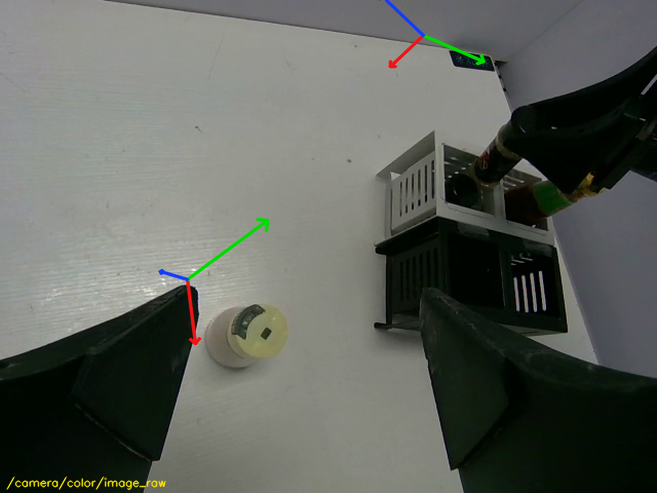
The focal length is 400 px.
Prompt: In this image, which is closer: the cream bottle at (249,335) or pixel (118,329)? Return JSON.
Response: {"answer": "pixel (118,329)"}

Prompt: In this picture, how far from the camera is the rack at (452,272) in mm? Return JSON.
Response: {"answer_mm": 450}

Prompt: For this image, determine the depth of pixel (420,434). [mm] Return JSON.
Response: {"answer_mm": 504}

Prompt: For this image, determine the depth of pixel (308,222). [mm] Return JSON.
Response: {"answer_mm": 516}

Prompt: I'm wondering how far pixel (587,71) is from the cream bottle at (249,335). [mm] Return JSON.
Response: {"answer_mm": 740}

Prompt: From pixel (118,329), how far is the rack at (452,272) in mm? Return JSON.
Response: {"answer_mm": 403}

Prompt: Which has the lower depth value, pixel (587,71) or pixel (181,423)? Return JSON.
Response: {"answer": "pixel (181,423)"}

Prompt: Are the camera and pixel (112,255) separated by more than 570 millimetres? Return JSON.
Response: {"answer": false}

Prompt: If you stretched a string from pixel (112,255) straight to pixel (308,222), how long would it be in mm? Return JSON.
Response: {"answer_mm": 228}

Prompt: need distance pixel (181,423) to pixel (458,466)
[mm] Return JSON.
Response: {"answer_mm": 358}

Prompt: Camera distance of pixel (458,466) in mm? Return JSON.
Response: {"answer_mm": 107}

